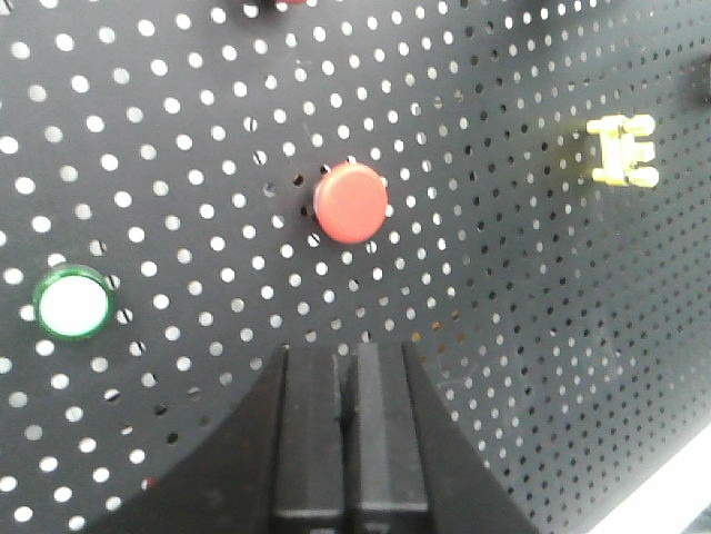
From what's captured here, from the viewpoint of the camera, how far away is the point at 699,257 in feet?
1.53

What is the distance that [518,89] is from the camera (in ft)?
1.11

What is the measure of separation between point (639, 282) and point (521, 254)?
0.13m

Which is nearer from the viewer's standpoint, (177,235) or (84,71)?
(84,71)

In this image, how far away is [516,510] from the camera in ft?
0.22

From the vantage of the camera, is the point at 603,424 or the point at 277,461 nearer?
the point at 277,461

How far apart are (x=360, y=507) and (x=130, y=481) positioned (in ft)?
0.72

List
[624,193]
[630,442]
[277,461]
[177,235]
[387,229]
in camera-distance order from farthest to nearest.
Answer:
[630,442]
[624,193]
[387,229]
[177,235]
[277,461]

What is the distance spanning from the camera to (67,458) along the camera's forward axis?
9.48 inches

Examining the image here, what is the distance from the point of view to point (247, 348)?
27.2cm

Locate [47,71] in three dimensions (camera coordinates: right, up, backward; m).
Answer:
(-0.117, 0.068, -0.219)

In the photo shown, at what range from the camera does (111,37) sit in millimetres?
229

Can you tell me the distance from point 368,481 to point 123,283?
0.20 meters

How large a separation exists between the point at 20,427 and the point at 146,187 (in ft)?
0.37

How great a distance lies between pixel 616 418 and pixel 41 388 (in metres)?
0.40

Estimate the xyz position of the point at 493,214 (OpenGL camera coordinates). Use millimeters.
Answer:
(94, 18, -341)

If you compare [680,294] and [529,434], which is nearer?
[529,434]

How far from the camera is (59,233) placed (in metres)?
0.23

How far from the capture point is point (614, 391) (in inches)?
16.86

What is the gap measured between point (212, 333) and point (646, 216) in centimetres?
33.9

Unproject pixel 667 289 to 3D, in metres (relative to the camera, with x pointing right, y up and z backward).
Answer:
(0.261, -0.037, -0.446)

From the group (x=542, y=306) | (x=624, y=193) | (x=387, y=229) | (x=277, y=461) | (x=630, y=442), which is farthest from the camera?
(x=630, y=442)

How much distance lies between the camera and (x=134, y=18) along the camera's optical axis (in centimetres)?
23.2
